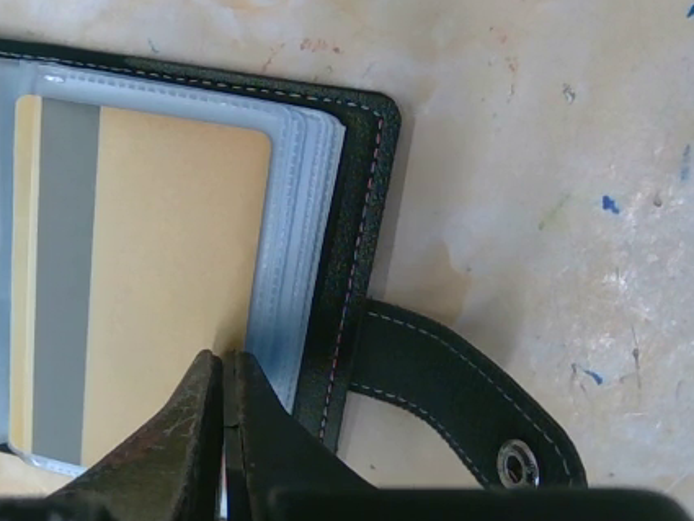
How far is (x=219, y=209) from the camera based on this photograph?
0.140 meters

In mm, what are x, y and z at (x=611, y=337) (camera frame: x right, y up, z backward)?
(51, -15, -145)

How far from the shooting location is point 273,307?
145mm

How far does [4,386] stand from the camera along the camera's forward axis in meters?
0.158

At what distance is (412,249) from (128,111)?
6.3cm

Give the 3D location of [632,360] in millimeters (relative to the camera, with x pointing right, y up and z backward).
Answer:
(55, -19, -146)

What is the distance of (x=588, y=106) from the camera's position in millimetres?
135

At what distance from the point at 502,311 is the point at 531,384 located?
17mm

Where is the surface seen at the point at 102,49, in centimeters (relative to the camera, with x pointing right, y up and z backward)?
(-5.3, 4.5, -14.6)

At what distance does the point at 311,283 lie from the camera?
0.471 feet

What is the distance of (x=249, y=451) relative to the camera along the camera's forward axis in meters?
0.089

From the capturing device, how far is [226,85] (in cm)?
13.7

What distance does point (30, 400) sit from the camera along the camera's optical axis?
0.519 feet

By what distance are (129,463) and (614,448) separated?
105mm

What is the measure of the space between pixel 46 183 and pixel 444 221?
83 millimetres

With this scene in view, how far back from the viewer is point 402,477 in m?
0.161

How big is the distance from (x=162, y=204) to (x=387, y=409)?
66 millimetres

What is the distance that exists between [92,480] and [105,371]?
8.0 cm
